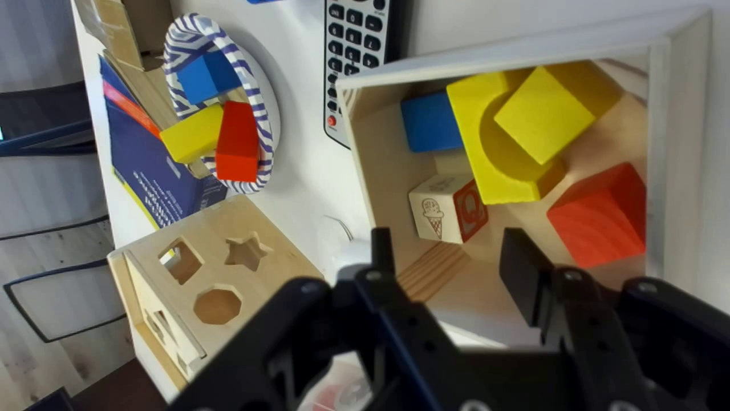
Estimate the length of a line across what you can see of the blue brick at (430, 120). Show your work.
Real size: about 2.9 cm
Edges: (424, 96), (437, 149)
Size in the image = sqrt((437 - 424)^2 + (149 - 96)^2) = 55 px
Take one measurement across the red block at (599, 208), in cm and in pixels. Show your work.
Real size: about 3.8 cm
Edges: (586, 178), (620, 258)
Size in the image = sqrt((620 - 586)^2 + (258 - 178)^2) = 87 px
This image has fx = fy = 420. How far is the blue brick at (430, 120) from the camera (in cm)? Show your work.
Distance = focal length * real size / size in the image = 420 * 2.9 / 55 = 22.1 cm
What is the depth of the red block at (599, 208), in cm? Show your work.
Distance = focal length * real size / size in the image = 420 * 3.8 / 87 = 18.3 cm
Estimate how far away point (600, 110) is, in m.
0.164
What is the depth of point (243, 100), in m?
0.367
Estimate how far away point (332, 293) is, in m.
0.122
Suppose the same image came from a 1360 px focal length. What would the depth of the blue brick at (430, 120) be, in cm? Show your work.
Distance = focal length * real size / size in the image = 1360 * 2.9 / 55 = 71.7 cm
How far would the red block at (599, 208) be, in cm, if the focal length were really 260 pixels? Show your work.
Distance = focal length * real size / size in the image = 260 * 3.8 / 87 = 11.4 cm
